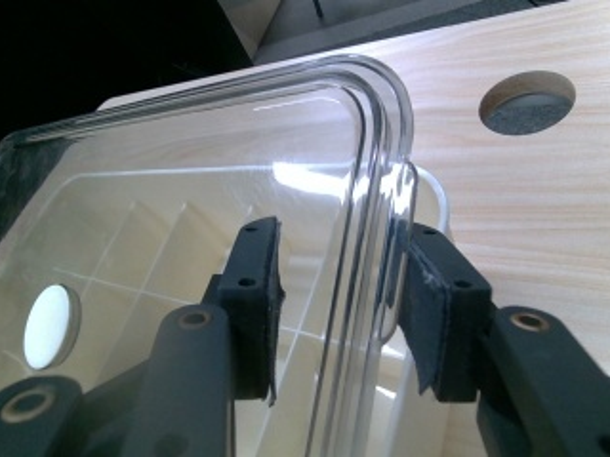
**Question:** Work out how far the spot at pixel [502, 195] is from the camera's viewpoint.
**Answer:** approx. 21.9 centimetres

**Question:** Work out how far the spot at pixel [63, 179] is from the camera's viewpoint.
**Answer:** approx. 27.4 centimetres

**Question:** Work out how far the spot at pixel [365, 193] is from the camera's viewpoint.
**Answer:** approx. 9.8 centimetres

**Question:** Work out how far the spot at pixel [490, 320] is from the camera's viewpoint.
**Answer:** approx. 7.4 centimetres

**Question:** Work out how far the spot at pixel [426, 370] is from the camera's viewpoint.
**Answer:** approx. 8.1 centimetres

**Question:** Work out how far the spot at pixel [174, 357] is from the camera's viewpoint.
**Answer:** approx. 6.1 centimetres

**Question:** Check: the spot at pixel [549, 231] nearer than 8.9 centimetres to camera? Answer yes or no.
**Answer:** no

**Question:** How far apart are the spot at pixel [549, 231] and the spot at pixel [365, 193] in real space, point to point?
**Answer:** approx. 14.3 centimetres

